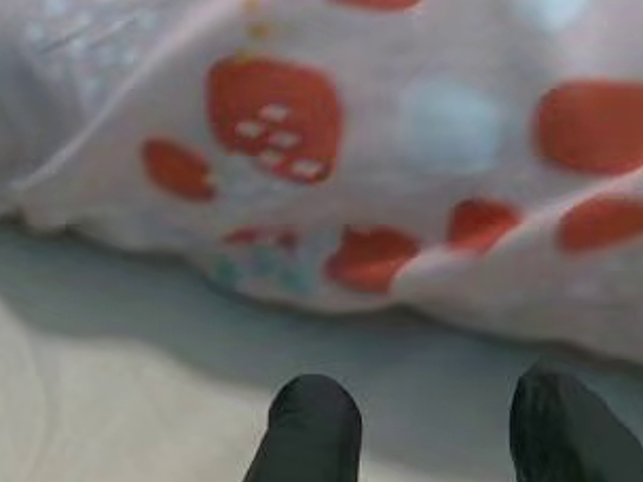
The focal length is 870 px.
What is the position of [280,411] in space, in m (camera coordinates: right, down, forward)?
(-0.005, 0.020, 0.099)

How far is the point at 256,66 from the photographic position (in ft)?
0.793

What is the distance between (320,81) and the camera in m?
0.235

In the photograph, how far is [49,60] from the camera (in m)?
0.282

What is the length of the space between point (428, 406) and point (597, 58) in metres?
0.119

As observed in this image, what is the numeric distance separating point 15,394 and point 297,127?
0.491 ft

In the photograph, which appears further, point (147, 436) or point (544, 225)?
point (147, 436)

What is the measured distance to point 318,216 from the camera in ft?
0.821

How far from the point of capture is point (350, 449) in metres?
0.090

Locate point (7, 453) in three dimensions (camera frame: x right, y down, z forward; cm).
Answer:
(-10.6, 7.2, 28.8)

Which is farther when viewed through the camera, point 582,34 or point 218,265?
point 218,265

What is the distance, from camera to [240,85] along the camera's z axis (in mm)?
246

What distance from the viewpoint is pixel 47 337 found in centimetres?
32.7

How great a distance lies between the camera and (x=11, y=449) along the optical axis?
0.950ft

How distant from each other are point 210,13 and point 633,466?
201 mm

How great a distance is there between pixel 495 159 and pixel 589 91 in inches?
1.07

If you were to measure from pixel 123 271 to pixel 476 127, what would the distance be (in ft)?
0.580

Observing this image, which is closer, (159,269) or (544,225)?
(544,225)

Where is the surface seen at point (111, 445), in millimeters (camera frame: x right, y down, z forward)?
(-70, 68, 284)

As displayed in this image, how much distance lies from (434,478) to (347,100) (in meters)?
0.111

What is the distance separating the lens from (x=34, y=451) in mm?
287
